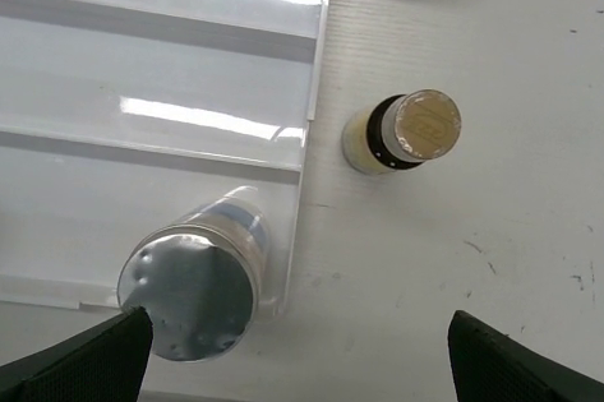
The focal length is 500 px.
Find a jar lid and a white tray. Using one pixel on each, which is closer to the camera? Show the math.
Jar lid: at (184, 275), depth ~ 20.3 cm
White tray: at (96, 98), depth ~ 32.7 cm
Depths: 20.3 < 32.7
Closer: jar lid
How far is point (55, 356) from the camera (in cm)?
10.4
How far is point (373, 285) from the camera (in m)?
0.369
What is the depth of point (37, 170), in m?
0.335
